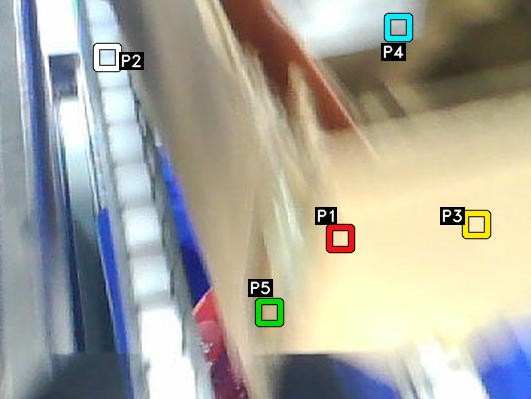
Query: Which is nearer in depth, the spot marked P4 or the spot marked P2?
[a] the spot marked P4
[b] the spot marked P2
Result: a
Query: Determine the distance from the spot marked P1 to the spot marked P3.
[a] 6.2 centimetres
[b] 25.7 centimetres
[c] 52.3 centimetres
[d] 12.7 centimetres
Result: a
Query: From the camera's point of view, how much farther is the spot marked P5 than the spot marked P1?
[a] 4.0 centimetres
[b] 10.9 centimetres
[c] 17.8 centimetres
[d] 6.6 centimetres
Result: d
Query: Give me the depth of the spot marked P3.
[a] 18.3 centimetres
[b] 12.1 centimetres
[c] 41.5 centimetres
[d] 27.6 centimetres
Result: d
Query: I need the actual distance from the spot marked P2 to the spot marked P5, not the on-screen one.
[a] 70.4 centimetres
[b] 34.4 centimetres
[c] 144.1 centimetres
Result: b
